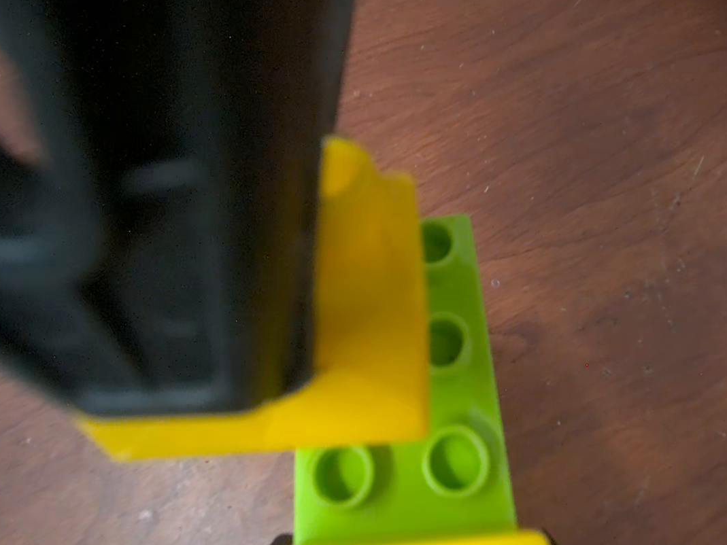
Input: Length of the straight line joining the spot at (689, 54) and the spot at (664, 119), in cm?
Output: 3.2 centimeters
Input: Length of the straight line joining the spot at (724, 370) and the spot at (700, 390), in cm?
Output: 0.9 centimeters
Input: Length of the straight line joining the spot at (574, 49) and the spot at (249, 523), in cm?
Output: 18.6 centimeters
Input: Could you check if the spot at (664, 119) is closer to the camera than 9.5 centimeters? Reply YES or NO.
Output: NO
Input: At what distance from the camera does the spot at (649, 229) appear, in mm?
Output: 136 millimeters
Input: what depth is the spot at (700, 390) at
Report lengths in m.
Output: 0.114 meters
